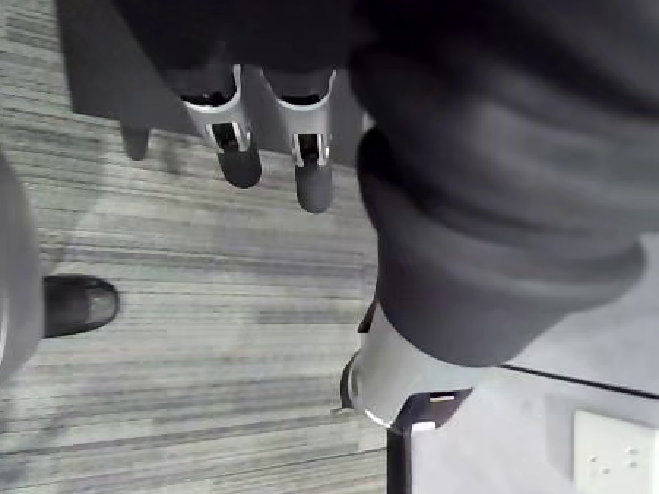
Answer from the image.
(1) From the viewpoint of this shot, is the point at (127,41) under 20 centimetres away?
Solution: No
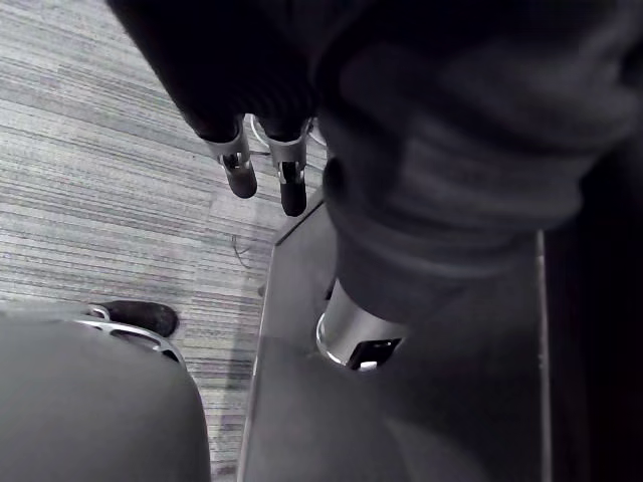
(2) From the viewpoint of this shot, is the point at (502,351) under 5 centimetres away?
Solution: No
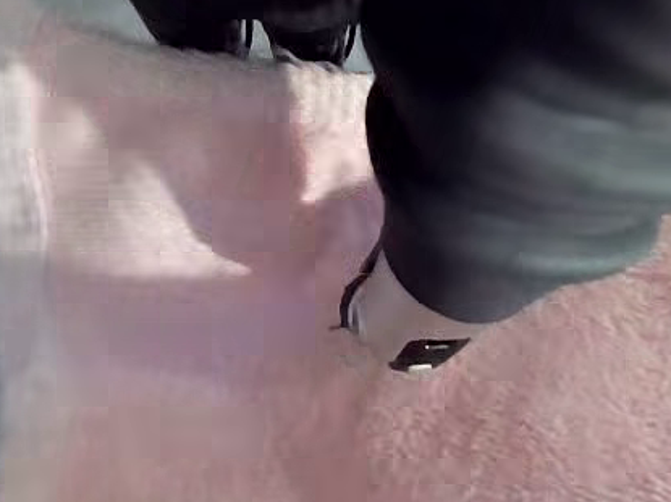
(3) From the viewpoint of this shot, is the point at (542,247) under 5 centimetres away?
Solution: No
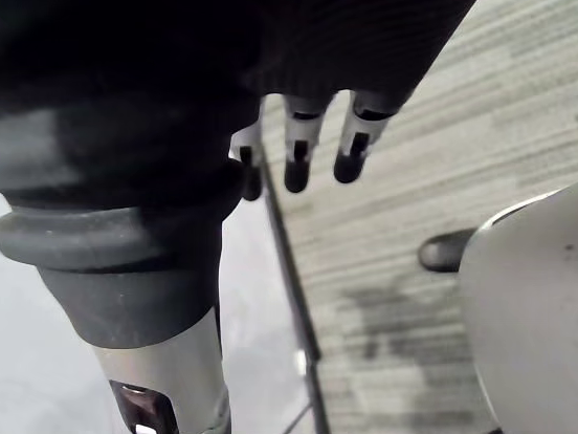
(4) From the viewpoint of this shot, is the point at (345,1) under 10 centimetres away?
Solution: Yes
